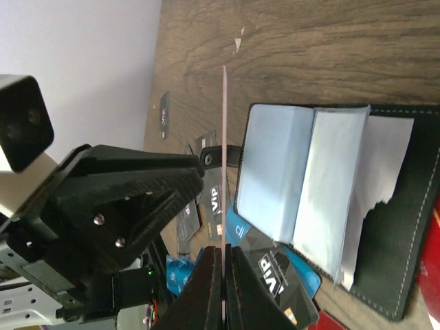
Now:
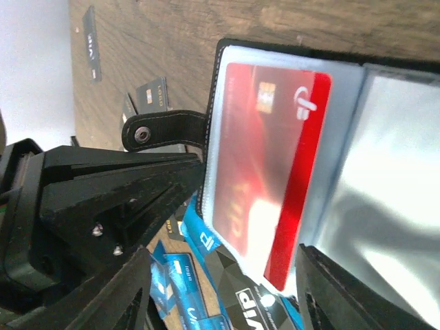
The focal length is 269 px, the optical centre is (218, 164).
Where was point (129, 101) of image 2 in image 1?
[188, 148]
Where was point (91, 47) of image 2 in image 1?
[163, 117]
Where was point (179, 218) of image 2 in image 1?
[218, 222]
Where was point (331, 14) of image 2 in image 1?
[295, 91]
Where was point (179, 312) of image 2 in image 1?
hidden
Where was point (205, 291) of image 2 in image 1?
hidden
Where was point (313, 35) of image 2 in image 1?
[289, 101]
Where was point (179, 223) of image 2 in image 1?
[218, 225]
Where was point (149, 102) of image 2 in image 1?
[203, 146]
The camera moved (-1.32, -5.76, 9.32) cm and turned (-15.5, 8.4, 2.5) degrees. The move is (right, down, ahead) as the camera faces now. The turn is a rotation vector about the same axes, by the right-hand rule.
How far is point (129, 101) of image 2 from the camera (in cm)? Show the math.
In image 1: (188, 148)
Lens distortion: small
Without the rotation = (188, 148) rotated by (15.5, -8.4, -2.5) degrees = (142, 73)
Shift in y = 73 − 101 = -28 px
Pixels from centre = 73 − 164 = -91 px
Depth = (focal length × move down − pixels from centre × move ahead) ÷ shift = (269 × (-5.76) − (-91) × 9.32) ÷ (-28) = (-1549.44 − (-848.12)) ÷ (-28) = -701.32 ÷ (-28) = 25.0 cm
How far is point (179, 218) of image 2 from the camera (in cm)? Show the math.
In image 1: (218, 222)
Lens distortion: small
Without the rotation = (218, 222) rotated by (15.5, -8.4, -2.5) degrees = (179, 149)
Shift in y = 149 − 218 = -69 px
Pixels from centre = 149 − 164 = -15 px
Depth = (focal length × move down − pixels from centre × move ahead) ÷ shift = (269 × (-5.76) − (-15) × 9.32) ÷ (-69) = (-1549.44 − (-139.8)) ÷ (-69) = -1409.64 ÷ (-69) = 20.4 cm
